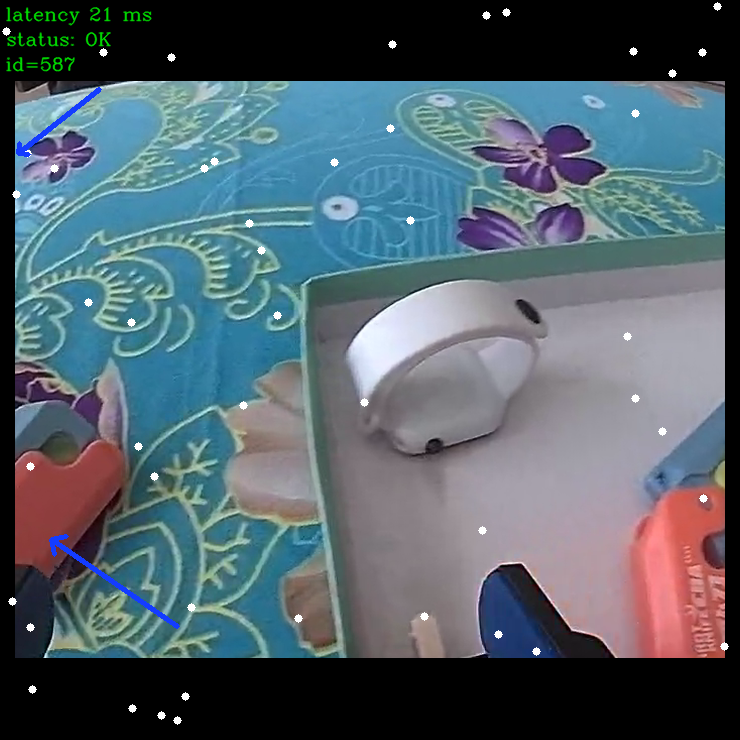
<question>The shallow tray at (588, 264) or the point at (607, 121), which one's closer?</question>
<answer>The shallow tray at (588, 264).</answer>
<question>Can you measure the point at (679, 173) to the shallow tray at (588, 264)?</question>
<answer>Around 4.9 in.</answer>
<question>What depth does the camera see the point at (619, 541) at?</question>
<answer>Around 7.0 in.</answer>
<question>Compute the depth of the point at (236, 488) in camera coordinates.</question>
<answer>Around 7.5 in.</answer>
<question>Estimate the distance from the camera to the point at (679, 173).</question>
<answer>Around 11.4 in.</answer>
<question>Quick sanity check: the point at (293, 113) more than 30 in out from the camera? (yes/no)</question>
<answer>No.</answer>
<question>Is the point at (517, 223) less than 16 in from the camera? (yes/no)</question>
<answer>Yes.</answer>
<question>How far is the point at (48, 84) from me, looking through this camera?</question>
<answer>Around 42.7 in.</answer>
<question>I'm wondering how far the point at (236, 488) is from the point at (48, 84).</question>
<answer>Around 50.0 in.</answer>
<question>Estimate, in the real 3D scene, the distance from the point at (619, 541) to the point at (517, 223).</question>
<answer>Around 5.7 in.</answer>
